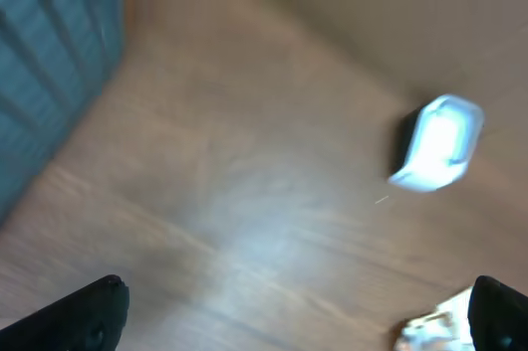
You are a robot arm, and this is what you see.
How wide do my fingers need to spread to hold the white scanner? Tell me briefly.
Around 12.0 cm across.

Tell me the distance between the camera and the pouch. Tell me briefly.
48.7 cm, roughly.

